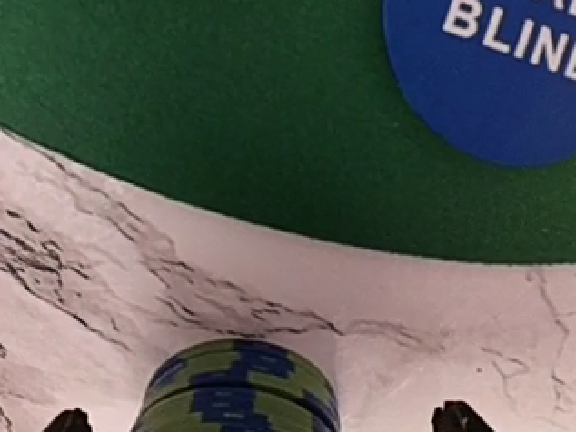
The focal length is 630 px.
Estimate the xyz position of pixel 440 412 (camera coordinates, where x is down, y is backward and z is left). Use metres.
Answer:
(0.032, -0.097, -0.025)

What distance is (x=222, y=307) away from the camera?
115mm

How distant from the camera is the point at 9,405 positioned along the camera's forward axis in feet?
0.414

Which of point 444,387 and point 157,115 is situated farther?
point 444,387

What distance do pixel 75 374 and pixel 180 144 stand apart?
0.187 feet

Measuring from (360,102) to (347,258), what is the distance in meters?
0.029

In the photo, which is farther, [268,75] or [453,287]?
[453,287]

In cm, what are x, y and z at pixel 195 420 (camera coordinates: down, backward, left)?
(3.2, -9.4, 1.4)

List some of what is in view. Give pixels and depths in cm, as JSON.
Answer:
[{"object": "blue SMALL BLIND button", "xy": [526, 9], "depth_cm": 8.7}]

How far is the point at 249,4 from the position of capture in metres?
0.089

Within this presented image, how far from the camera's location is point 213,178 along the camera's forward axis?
0.101 meters

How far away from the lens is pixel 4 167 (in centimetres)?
10.3

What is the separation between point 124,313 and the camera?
0.115 metres

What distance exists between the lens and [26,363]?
4.76 inches

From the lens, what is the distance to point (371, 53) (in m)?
0.093

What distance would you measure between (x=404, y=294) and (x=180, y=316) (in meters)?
0.042

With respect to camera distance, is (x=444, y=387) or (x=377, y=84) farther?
(x=444, y=387)

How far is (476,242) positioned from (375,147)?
26 mm
